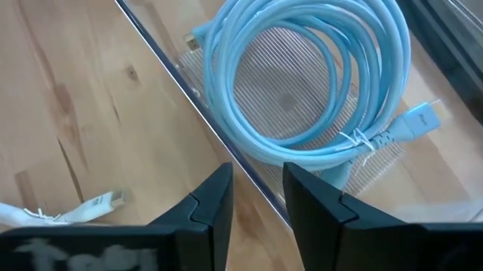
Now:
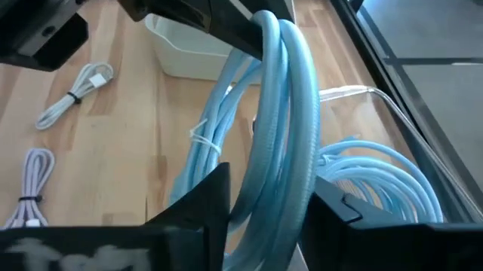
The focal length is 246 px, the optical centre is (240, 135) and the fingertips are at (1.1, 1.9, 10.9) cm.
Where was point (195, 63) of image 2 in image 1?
out of view
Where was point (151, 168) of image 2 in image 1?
[51, 102]
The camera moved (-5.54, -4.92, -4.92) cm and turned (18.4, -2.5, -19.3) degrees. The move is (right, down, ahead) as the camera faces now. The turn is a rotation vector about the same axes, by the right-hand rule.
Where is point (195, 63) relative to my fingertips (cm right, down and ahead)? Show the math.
Match in image 1: out of view, so can't triangulate
Depth ≈ 33.4 cm
Right of the camera = (x - centre x) × depth / focal length = (195 - 240) × 33.4 / 246 = -6.1 cm
Down from the camera = (y - centre y) × depth / focal length = (63 - 135) × 33.4 / 246 = -9.8 cm
From the fingertips = (right, down, depth) - fingertips = (-6.1, -9.8, 33.4) - (1.1, 1.9, 10.9) = (-7.2, -11.7, 22.5) cm
Would the fingertips close on that exact spot? no
